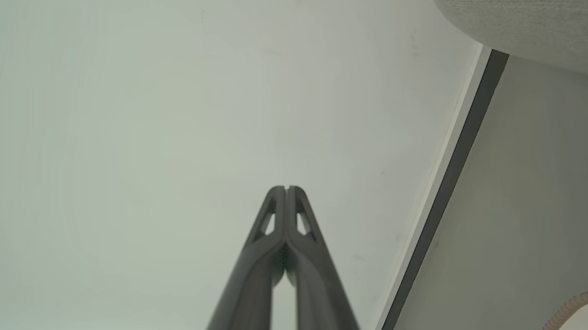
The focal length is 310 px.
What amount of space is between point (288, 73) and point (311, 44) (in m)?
0.068

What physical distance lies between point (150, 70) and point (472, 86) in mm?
655

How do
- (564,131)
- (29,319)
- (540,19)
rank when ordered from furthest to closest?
1. (29,319)
2. (564,131)
3. (540,19)

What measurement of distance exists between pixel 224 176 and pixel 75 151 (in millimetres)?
322

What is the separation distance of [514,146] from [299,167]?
44.4 centimetres

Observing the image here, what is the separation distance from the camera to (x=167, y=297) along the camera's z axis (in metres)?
0.876

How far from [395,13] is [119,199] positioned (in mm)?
716

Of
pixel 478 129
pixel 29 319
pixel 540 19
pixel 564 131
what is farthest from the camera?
pixel 29 319

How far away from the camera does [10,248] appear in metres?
0.741

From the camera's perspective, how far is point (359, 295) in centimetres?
94.5

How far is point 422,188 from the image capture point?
0.771 m

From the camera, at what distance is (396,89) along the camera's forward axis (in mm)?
645

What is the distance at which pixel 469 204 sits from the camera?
28.29 inches

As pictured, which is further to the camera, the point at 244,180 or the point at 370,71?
the point at 244,180

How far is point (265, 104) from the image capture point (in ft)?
2.081

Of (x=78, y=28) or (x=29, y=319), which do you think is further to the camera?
(x=29, y=319)

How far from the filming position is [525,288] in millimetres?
548

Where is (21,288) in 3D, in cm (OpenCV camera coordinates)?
(-76.5, 34.8, 80.4)

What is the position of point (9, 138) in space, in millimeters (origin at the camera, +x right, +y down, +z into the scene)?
(-596, -57, 612)

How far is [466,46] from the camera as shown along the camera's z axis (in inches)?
24.22

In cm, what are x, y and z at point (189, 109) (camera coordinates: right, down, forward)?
(-21.4, -11.4, 62.6)

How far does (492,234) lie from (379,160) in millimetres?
286

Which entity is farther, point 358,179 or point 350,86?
point 358,179
